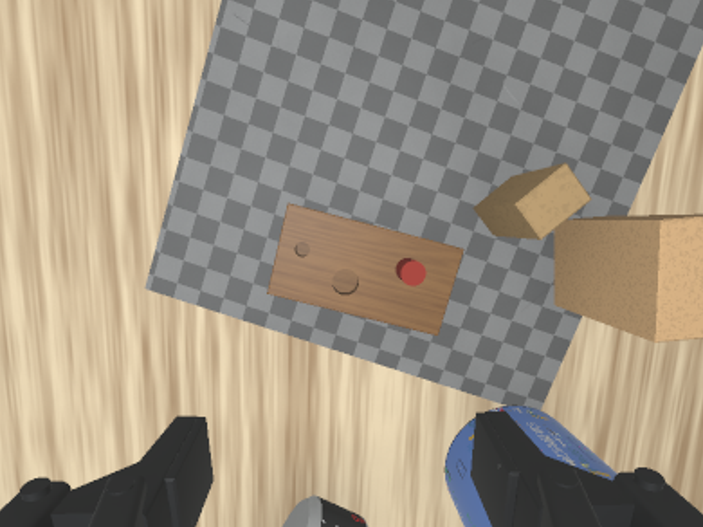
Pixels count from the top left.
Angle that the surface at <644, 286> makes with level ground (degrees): 90
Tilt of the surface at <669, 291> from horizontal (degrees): 2
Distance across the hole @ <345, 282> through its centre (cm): 1.3
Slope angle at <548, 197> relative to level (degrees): 0
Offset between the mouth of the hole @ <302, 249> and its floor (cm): 0.9
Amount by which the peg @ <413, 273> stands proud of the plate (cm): 1.8
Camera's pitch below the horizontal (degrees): 84
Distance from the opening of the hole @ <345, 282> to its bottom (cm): 0.9
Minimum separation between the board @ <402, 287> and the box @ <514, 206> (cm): 1.8
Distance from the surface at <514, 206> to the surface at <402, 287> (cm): 6.8
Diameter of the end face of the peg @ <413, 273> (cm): 1.2
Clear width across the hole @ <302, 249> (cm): 0.7
